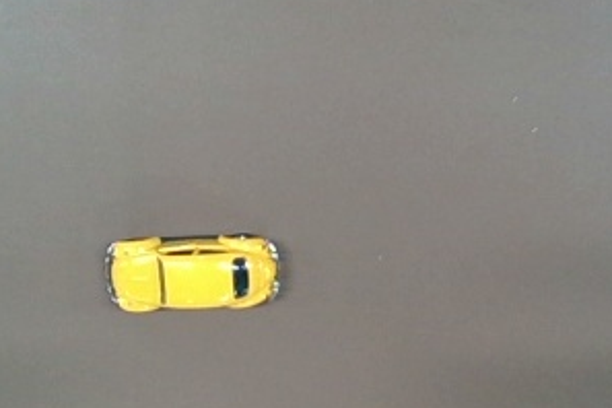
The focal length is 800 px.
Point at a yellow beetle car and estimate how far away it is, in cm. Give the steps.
Pixel: (229, 268)
Edges: (106, 274), (279, 270)
Size in pixels = √((279 − 106)² + (274 − 270)²) = 173 px
True size ≈ 11.0 cm
Depth = focal length × true size ÷ size in pixels = 800 × 11.0 ÷ 173 = 50.9 cm
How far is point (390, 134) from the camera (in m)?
0.51
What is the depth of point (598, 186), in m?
0.51
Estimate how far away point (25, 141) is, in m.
0.52
